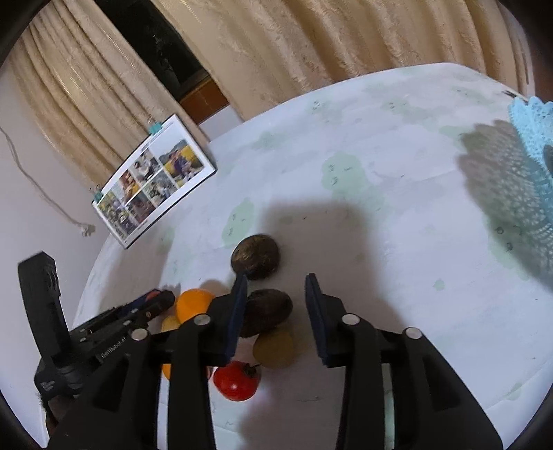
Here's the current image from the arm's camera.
- Give the depth of the yellowish fruit at (275,348) relative to the camera. Use cm.
- Its depth is about 10.6 cm.
- Find the depth of the brown fruit at (268,312). Use cm.
- About 11.0 cm from the camera.
- I want to know how far the orange at (194,305) is from the camera. Use cm.
- It's about 14.8 cm away.
- The red tomato at (237,381) or the spot at pixel (218,90): which one is nearer the camera?
- I'd say the red tomato at (237,381).
- Compare the depth of the spot at pixel (253,168) and the spot at pixel (136,115); which is closer to the camera?
- It looks like the spot at pixel (253,168) is nearer.
- Ranking the spot at pixel (170,66) and the spot at pixel (234,312) by distance from the camera, which comes out farther?
- The spot at pixel (170,66), I'd say.
- Please report the distance between the lens and the spot at pixel (412,181). Use cm.
- 14.9 cm.
